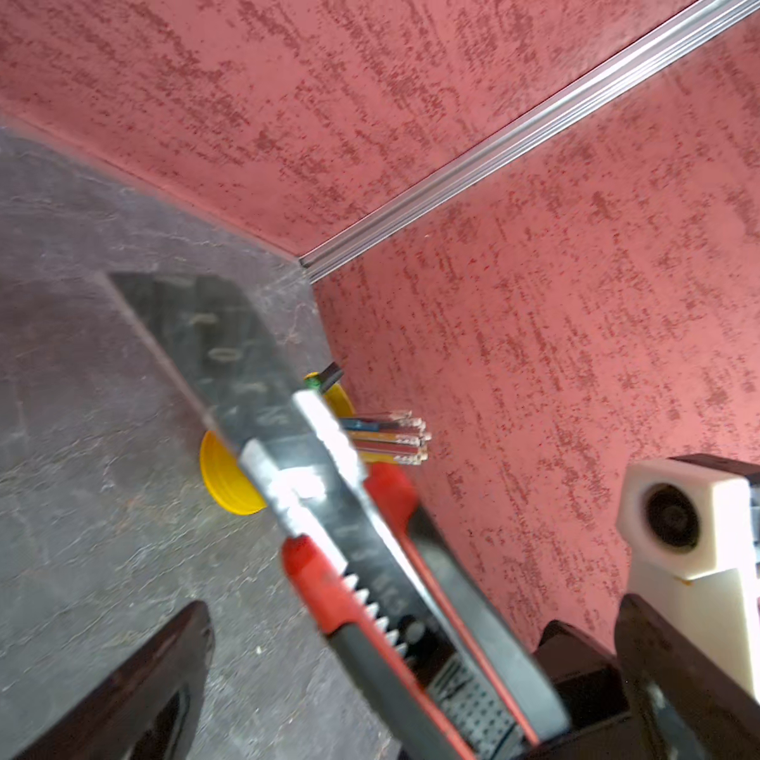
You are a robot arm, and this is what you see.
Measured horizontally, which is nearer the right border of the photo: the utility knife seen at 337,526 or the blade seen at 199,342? the utility knife
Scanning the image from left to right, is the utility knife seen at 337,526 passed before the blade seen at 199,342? no
